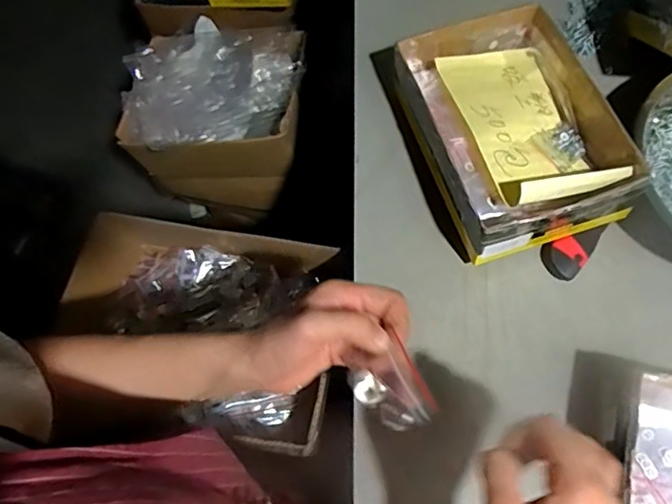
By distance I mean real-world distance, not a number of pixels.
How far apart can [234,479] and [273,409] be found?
289 mm

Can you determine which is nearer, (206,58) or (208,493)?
(208,493)

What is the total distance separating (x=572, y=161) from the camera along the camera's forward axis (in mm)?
585

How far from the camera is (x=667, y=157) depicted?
58.1cm

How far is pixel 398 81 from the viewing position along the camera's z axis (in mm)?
613

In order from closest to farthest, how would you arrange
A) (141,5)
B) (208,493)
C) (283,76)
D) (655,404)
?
(208,493), (655,404), (283,76), (141,5)

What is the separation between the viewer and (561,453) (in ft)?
1.105

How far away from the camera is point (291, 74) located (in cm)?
95.2

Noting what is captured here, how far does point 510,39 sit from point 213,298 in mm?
467

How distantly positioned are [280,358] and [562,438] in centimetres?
19.0

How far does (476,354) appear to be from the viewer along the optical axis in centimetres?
55.7

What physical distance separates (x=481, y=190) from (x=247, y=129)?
554 millimetres

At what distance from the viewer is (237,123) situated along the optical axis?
0.995 m

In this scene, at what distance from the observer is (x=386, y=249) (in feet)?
1.936

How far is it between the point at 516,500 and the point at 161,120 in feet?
2.859

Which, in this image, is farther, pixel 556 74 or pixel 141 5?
pixel 141 5

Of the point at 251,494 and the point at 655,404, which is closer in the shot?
the point at 251,494

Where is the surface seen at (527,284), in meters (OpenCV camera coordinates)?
(0.197, 0.033, 0.576)

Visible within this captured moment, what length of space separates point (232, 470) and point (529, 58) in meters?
0.541

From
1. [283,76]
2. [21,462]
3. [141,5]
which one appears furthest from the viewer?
[141,5]

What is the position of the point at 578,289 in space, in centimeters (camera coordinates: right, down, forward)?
(24.8, 3.9, 57.0)

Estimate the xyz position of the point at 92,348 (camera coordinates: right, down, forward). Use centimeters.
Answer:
(-18.4, 7.2, 43.0)

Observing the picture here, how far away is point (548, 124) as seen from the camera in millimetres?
609
